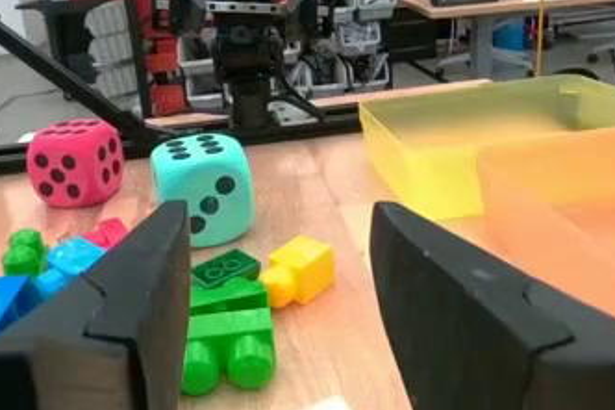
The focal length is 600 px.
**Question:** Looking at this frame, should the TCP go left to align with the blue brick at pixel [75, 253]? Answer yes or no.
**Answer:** Yes

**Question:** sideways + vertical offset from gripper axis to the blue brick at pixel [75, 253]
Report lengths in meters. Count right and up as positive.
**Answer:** (-0.130, -0.200)

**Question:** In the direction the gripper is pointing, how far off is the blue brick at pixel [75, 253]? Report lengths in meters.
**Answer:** 0.302

